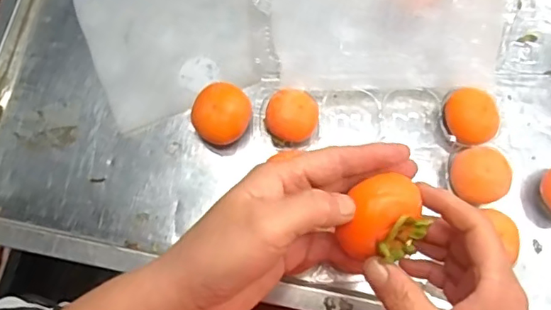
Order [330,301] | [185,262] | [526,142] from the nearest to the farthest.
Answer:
[185,262]
[330,301]
[526,142]

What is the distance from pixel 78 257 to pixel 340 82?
268 millimetres

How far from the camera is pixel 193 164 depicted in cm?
48.8

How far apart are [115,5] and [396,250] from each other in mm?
366

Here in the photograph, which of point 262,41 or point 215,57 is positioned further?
point 215,57

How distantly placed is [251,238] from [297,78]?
0.742ft

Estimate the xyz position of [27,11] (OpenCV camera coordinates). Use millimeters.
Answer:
(-244, -141, 524)

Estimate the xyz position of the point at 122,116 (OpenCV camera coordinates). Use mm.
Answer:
(-141, -36, 498)

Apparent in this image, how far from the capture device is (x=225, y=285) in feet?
0.915

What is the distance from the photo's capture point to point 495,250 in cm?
29.9

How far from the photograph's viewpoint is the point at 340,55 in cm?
48.3

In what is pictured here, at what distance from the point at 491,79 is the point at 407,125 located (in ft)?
0.276

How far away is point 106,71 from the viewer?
506 mm

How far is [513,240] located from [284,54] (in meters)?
0.245

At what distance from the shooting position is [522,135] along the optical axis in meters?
0.487

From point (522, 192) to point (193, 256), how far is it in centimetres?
33.4

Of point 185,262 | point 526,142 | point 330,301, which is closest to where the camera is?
point 185,262

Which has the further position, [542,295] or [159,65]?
[159,65]

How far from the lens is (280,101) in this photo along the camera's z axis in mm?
453

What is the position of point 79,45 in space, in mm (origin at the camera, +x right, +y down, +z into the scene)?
(-189, -106, 514)

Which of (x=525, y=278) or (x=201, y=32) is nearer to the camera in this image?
(x=525, y=278)

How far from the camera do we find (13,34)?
51.5cm

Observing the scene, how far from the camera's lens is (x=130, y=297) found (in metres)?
0.285
